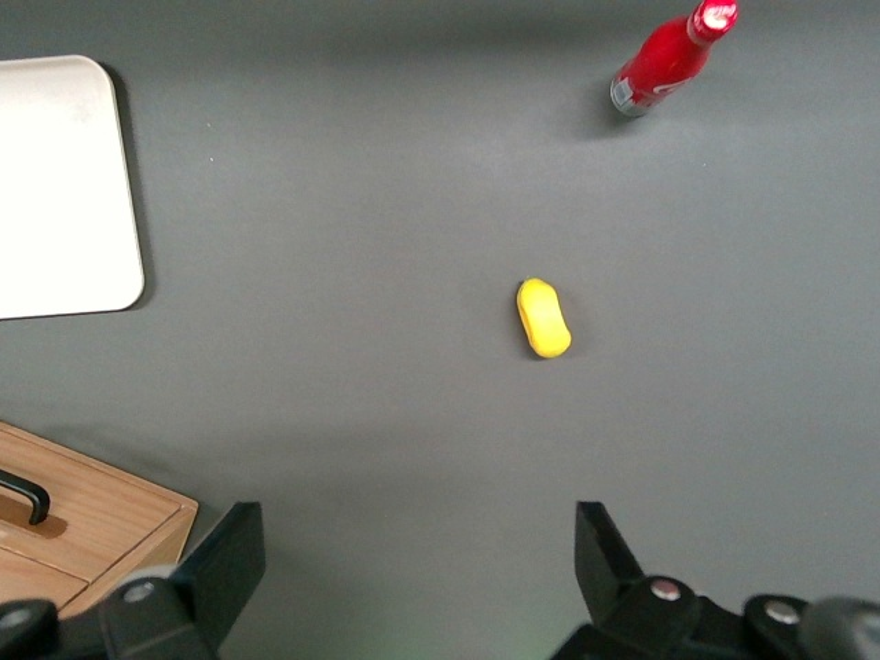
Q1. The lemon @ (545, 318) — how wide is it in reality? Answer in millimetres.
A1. That'd be about 42 millimetres.

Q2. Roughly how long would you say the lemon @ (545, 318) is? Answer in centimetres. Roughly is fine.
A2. Around 9 centimetres, longest side.

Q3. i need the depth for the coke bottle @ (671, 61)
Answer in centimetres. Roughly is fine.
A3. About 42 centimetres.

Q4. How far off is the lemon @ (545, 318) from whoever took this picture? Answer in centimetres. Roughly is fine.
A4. That's 54 centimetres.

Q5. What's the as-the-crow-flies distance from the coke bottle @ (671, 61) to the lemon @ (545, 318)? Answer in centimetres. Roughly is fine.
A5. Somewhere around 25 centimetres.

